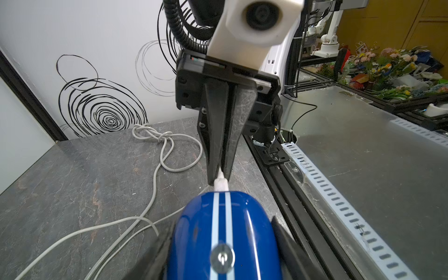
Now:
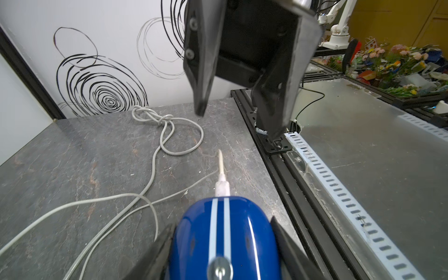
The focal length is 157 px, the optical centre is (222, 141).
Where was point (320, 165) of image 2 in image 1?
[317, 174]
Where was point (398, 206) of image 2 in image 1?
[395, 213]
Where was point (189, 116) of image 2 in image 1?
[188, 131]
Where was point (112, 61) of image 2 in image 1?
[112, 82]
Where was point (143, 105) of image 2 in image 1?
[142, 122]
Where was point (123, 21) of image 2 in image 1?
[121, 45]
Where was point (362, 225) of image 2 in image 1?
[361, 234]
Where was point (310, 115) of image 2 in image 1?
[305, 125]
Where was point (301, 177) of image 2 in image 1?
[299, 188]
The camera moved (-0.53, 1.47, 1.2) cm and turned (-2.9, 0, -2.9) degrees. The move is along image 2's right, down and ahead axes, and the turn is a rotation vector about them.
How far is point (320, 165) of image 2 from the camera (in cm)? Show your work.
Same point in image 1: (317, 174)
Lens distortion: small
Without the rotation = (317, 174) rotated by (2.9, 0, 2.9) degrees = (314, 170)
Parallax in x = 314 - 320 = -6 px, too small to triangulate
Depth ≈ 36.1 cm
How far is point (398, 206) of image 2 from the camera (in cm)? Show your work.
Same point in image 1: (395, 213)
Lens distortion: small, but non-square pixels can throw off triangulation
Depth ≈ 28.3 cm
